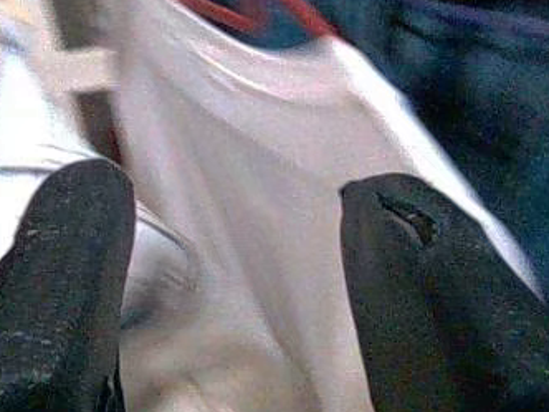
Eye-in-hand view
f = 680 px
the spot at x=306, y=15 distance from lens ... 0.26 metres
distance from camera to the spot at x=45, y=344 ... 0.06 metres
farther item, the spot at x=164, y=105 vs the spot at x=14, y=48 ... the spot at x=164, y=105
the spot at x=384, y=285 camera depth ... 0.09 metres
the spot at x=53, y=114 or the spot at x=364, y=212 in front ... the spot at x=364, y=212
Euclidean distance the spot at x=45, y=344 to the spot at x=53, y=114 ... 0.20 metres
